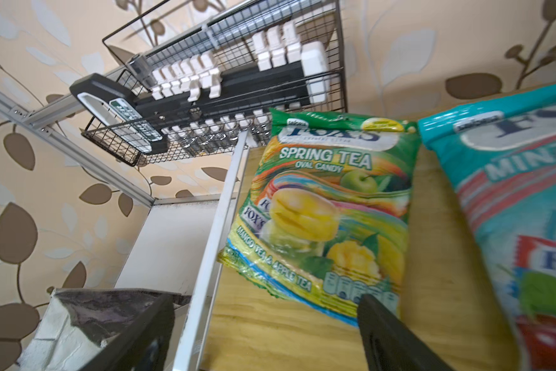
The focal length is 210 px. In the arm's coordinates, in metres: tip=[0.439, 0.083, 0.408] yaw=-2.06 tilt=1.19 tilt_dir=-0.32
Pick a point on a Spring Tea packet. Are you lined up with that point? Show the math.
Spring Tea packet: pixel (326, 210)
Going straight down, the gripper lands at: (301, 326)
Gap right in the image: about 0.032 m
Gap up in the image: about 0.055 m
Image right, in the arm's axes = (cos(yaw), sin(yaw)) = (cos(-2.06), sin(-2.06)) = (-0.470, -0.883)
Image up, in the arm's axes = (-sin(yaw), cos(yaw)) = (0.883, -0.470)
Move = gap right * image right + gap up * image up = 0.032 * (-0.470, -0.883) + 0.055 * (0.883, -0.470) = (0.034, -0.054) m
Target = tip + move = (0.439, 0.083) + (0.034, -0.054) = (0.473, 0.029) m
Length of the move = sqrt(0.034^2 + (-0.054)^2) = 0.064 m
Lined up (within 0.02 m)? 0.064 >= 0.02, so no
